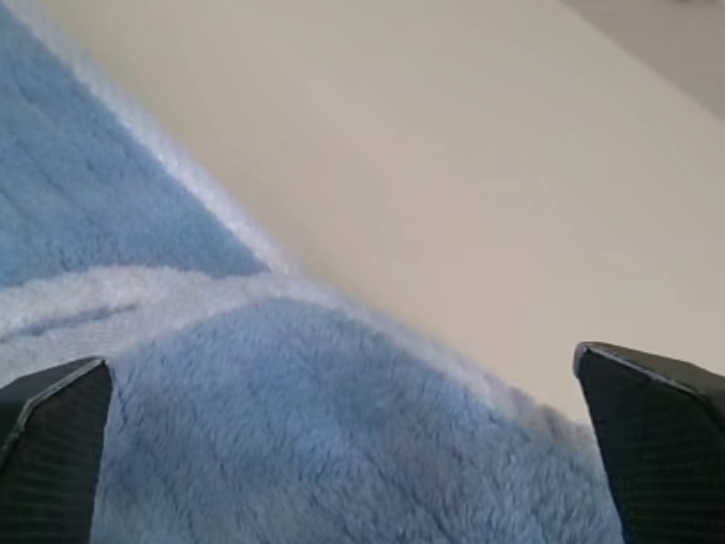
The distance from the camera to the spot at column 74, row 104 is 19.3 cm.
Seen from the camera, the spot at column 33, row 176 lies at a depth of 16.5 cm.
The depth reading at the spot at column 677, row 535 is 8.1 cm.
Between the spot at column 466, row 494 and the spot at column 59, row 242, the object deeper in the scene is the spot at column 59, row 242.
